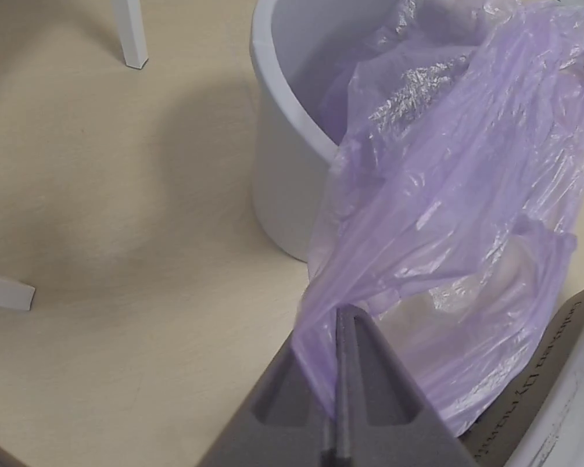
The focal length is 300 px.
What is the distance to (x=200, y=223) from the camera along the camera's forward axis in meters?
0.341

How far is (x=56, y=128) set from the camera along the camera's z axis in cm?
32.4

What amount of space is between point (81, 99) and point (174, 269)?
0.263 metres

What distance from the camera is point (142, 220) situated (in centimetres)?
32.6

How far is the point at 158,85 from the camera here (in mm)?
371

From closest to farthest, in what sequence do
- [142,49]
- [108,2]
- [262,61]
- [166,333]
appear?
[262,61] < [166,333] < [142,49] < [108,2]

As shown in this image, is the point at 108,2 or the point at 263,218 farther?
the point at 108,2

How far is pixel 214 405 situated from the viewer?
0.970 feet

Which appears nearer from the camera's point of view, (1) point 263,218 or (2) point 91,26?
(1) point 263,218

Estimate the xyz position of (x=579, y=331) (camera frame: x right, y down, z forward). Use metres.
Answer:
(0.198, 0.086, 0.160)

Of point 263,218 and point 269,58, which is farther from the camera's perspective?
point 263,218

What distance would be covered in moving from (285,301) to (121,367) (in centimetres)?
18.3

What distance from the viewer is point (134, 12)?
0.281m

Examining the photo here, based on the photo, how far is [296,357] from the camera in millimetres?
73

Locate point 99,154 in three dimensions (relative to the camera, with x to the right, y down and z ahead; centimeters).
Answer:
(-23.9, -8.4, 33.1)

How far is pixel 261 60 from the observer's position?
127 millimetres

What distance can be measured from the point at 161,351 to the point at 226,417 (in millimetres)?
91

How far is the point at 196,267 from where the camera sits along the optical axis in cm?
32.8

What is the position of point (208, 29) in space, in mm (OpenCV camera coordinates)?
(-149, -324, 414)

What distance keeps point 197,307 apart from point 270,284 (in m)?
0.081

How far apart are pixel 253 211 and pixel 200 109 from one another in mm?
159

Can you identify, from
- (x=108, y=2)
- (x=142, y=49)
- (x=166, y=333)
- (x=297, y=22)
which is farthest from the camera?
(x=108, y=2)

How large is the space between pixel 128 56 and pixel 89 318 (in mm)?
330
